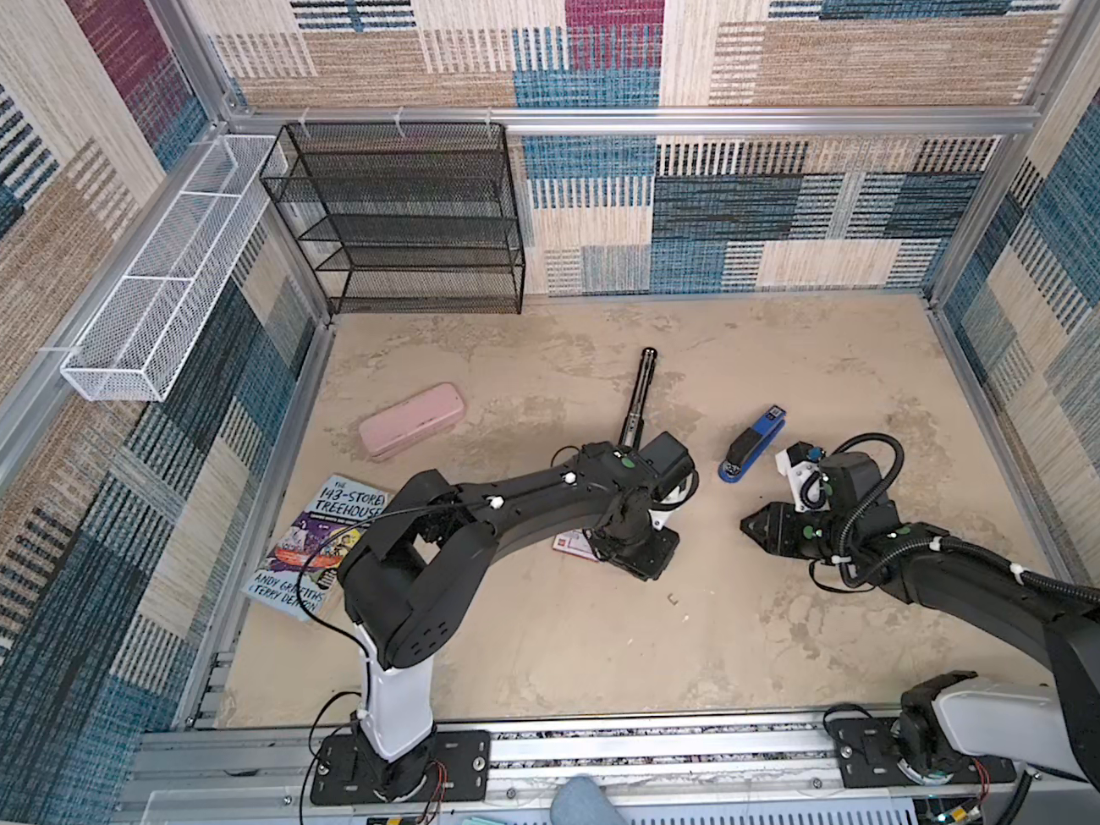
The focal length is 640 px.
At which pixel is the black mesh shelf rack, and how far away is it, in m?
(396, 218), 1.127 m
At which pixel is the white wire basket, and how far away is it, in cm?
(139, 336), 71.9 cm
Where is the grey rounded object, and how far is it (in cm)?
(580, 799), 69.9 cm
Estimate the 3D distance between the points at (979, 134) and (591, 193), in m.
0.639
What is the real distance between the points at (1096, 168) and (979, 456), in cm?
44.9
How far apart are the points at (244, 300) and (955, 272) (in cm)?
126.1
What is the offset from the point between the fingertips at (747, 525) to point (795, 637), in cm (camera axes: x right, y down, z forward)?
5.1, 13.3, -5.7
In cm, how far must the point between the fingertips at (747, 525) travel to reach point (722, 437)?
17.7
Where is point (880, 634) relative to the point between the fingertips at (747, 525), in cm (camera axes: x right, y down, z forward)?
16.4, 12.9, -5.4
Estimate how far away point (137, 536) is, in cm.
77.1
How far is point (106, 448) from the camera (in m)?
0.727
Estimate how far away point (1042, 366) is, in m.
0.996
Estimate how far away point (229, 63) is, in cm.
90.1
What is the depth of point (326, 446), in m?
1.035
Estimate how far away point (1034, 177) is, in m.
1.007
